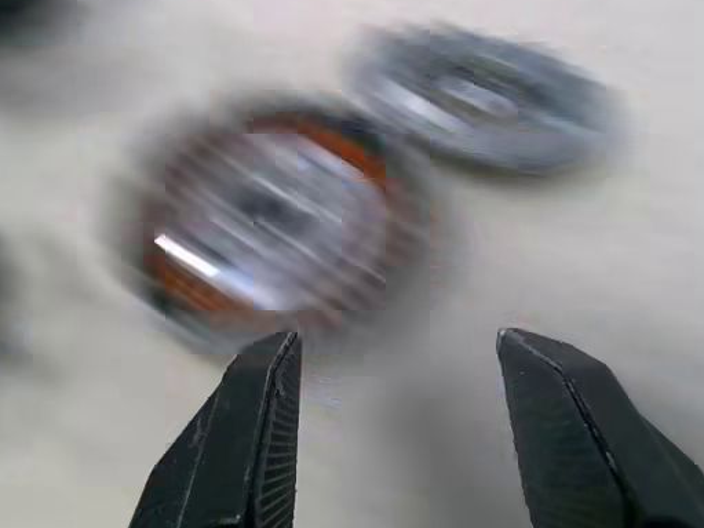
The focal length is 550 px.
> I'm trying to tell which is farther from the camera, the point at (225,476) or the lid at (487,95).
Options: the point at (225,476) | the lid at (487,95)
the lid at (487,95)
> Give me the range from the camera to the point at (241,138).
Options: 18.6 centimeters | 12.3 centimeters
18.6 centimeters
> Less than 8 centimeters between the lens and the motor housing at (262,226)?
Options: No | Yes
No
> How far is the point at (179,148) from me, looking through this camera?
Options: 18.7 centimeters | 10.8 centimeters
18.7 centimeters
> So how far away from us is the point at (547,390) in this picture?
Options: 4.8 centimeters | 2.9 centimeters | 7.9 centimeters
7.9 centimeters
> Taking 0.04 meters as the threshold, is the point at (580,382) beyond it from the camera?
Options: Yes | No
Yes
